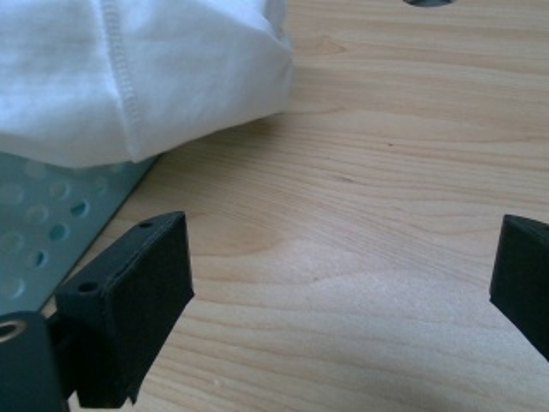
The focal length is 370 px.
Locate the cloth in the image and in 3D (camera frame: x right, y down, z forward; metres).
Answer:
(117, 69), at (-0.057, -0.050, 0.141)

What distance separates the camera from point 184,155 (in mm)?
237

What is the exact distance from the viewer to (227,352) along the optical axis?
159 mm

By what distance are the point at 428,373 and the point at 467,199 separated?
3.35 inches

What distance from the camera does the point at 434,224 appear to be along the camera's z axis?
0.171 m

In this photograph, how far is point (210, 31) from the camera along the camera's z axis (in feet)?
0.506

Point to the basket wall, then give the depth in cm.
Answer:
(14, 224), 16.9 cm

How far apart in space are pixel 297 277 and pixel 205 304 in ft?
0.145

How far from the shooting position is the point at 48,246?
18.5cm

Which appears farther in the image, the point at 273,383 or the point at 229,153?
the point at 229,153

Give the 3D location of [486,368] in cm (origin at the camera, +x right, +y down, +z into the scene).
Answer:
(7.9, 6.1, 13.2)

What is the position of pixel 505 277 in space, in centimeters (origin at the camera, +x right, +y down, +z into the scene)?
(5.7, 1.8, 8.6)

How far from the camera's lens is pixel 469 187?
0.585 feet

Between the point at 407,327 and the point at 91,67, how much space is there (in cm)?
15.4

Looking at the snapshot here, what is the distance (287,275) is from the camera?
0.569 ft

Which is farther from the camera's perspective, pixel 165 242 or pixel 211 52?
pixel 211 52

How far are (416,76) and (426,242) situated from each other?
12.4 centimetres

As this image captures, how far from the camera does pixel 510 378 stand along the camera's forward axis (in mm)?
128

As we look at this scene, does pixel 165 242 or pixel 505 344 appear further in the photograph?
pixel 505 344
